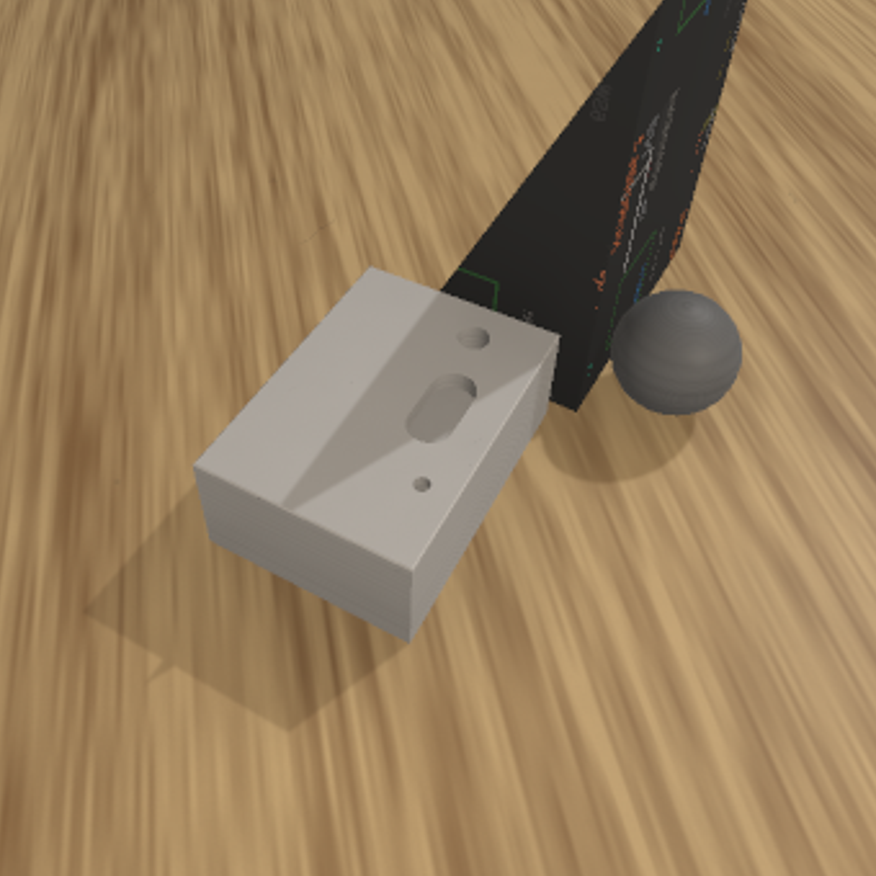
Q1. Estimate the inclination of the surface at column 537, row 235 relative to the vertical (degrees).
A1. 0°

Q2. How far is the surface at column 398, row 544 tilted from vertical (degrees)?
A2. 89°

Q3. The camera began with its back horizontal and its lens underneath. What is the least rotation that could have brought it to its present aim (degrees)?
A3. 40°

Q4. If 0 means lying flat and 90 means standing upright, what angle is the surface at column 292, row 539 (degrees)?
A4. 90°

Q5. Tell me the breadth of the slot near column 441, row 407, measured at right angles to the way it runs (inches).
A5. 0.5 inches

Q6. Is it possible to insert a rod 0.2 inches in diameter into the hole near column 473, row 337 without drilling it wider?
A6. yes

